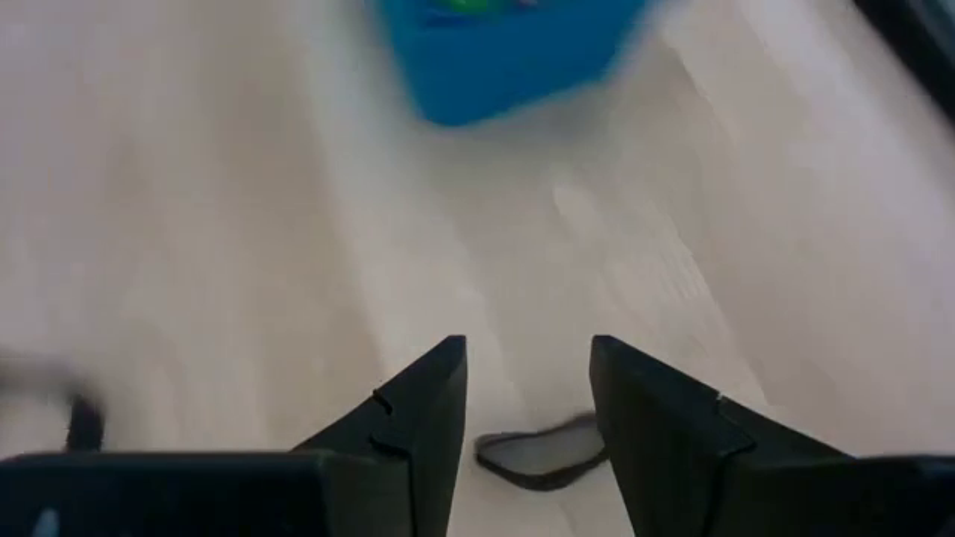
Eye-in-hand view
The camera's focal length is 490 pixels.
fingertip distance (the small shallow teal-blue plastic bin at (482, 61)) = 13.1cm
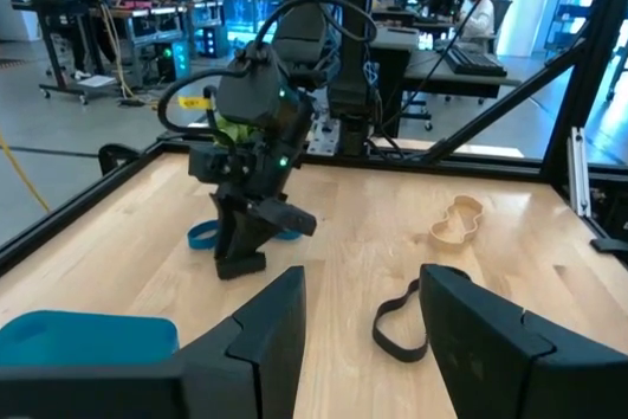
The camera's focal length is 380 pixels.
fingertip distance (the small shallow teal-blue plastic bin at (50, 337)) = 29.6cm
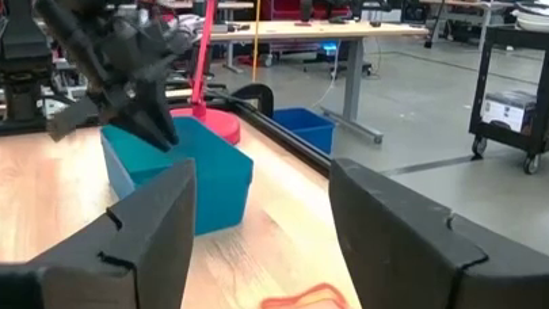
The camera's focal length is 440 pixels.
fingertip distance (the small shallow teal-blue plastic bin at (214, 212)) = 34.0cm
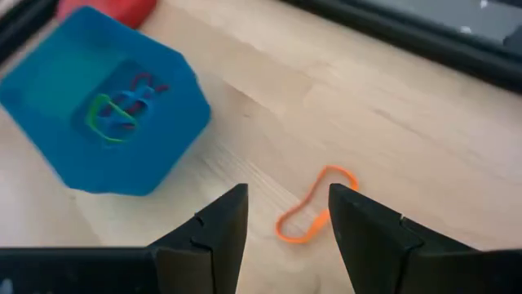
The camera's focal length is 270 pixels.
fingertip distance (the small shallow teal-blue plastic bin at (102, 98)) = 28.7cm
